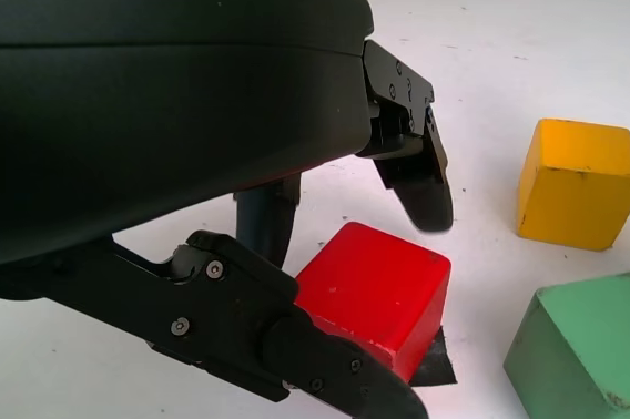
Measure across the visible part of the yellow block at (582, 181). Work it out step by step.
Real span ≈ 6.2 cm
Opposite edges: (571, 245), (592, 124)
Apparent span = √((592 - 571)² + (245 - 124)²) = 123 px
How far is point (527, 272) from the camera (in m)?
0.218
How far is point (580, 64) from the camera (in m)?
0.336
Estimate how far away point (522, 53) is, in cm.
34.6
